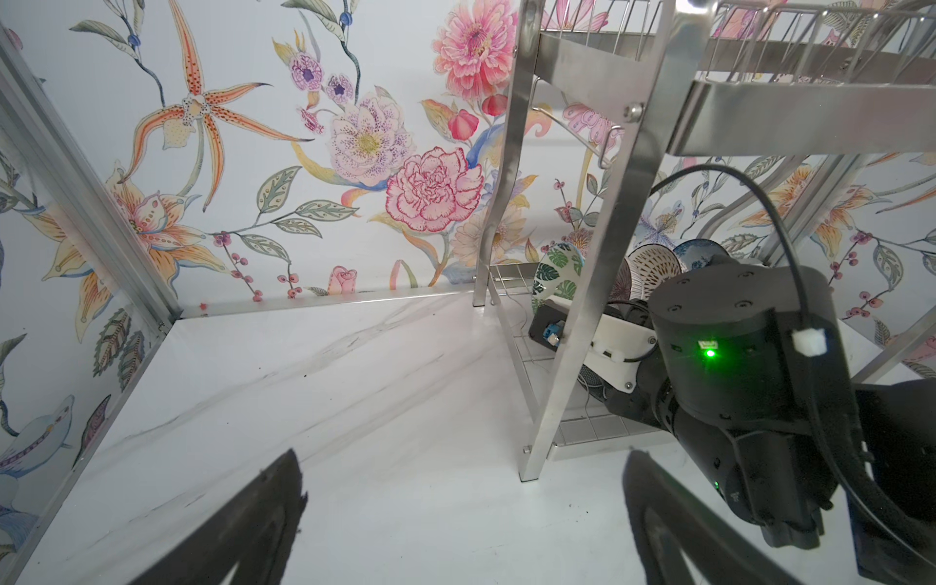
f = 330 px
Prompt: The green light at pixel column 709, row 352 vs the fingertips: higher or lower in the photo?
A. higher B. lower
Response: A

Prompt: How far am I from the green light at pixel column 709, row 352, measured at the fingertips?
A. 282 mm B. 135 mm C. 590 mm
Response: B

